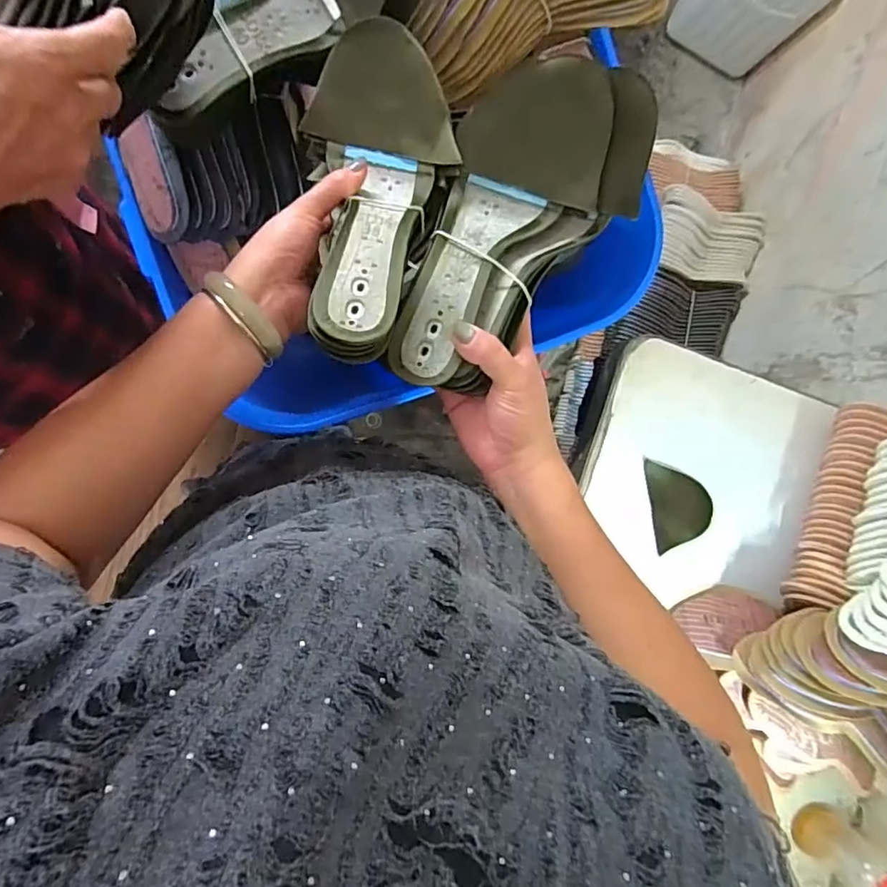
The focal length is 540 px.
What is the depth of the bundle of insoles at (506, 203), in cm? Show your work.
Edges: (582, 56), (476, 392)
Real size ≈ 25.2 cm
Size in pixels = sqrt((582 - 476)^2 + (392 - 56)^2) = 352 px
Depth = focal length * real size / size in pixels = 540 * 25.2 / 352 = 38.7 cm
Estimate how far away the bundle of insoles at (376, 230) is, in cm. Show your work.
Edges: (365, 19), (378, 357)
Real size ≈ 23.9 cm
Size in pixels = sqrt((378 - 365)^2 + (357 - 19)^2) = 338 px
Depth = focal length * real size / size in pixels = 540 * 23.9 / 338 = 38.2 cm
